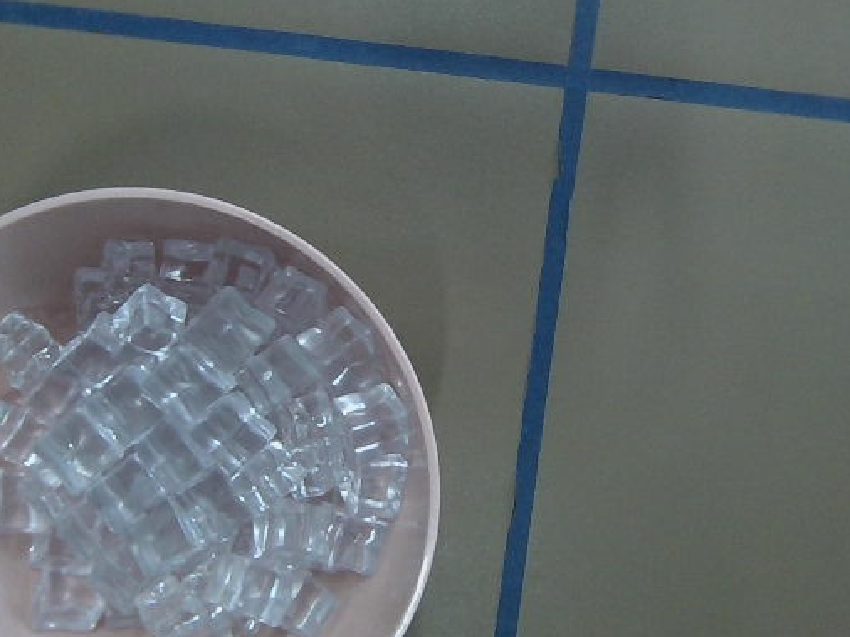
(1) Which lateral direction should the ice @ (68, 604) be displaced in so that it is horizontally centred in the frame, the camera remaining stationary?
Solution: right
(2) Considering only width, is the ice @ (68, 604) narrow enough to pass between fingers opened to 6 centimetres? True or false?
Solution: true
